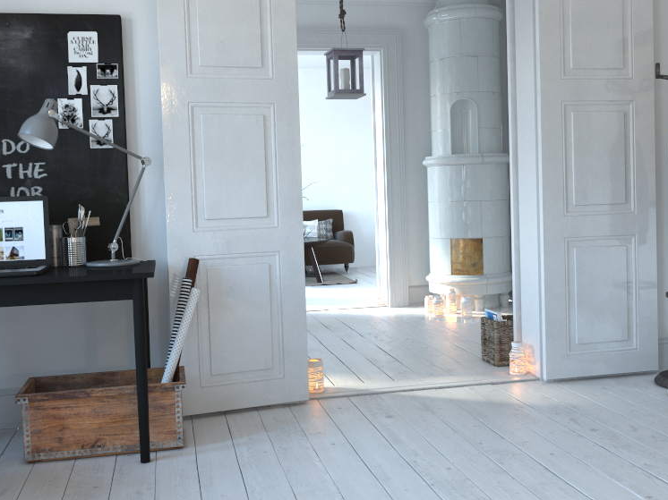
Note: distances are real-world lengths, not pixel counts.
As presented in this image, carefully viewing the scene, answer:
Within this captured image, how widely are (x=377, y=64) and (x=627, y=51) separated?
129 inches

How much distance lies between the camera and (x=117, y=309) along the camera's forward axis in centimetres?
382

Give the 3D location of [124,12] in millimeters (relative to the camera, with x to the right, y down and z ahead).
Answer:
(-991, -1125, 3737)

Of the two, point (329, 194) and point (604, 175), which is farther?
point (329, 194)

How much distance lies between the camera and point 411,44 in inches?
282

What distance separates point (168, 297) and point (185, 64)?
108 cm

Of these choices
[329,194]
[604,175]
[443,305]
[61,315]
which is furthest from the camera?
[329,194]

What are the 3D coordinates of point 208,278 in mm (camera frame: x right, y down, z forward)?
(-593, 134, 3748)

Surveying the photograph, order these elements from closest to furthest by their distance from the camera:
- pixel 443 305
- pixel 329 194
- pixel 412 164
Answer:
1. pixel 443 305
2. pixel 412 164
3. pixel 329 194

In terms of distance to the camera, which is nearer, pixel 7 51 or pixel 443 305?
pixel 7 51

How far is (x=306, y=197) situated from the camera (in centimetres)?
1107

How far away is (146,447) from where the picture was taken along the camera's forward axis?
3.16 m

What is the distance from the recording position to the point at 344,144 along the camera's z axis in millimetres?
11134

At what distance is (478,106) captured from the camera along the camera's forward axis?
6.72 meters

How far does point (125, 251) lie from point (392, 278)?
378 cm

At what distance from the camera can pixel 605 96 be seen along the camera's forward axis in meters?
4.19

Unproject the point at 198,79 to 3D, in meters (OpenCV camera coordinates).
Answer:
(-0.63, -0.80, 3.68)

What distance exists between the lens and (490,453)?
10.3ft

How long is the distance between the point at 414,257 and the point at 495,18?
2218 mm

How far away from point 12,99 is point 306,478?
2158mm

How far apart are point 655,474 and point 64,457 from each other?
2265 millimetres

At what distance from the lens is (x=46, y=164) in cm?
365

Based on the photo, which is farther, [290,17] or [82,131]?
[290,17]
